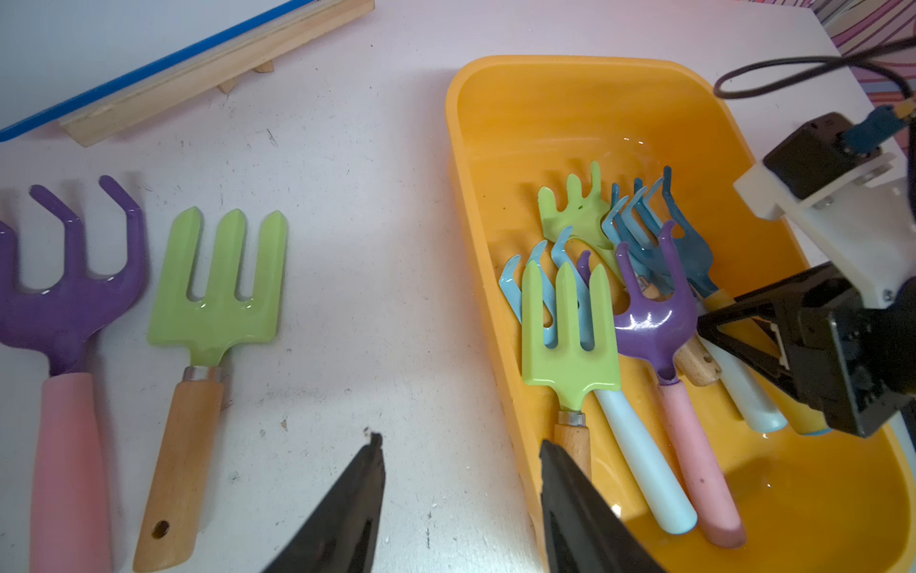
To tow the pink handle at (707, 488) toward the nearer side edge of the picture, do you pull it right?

Yes.

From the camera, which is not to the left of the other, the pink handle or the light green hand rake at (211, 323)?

The pink handle.

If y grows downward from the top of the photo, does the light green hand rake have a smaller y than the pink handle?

Yes.

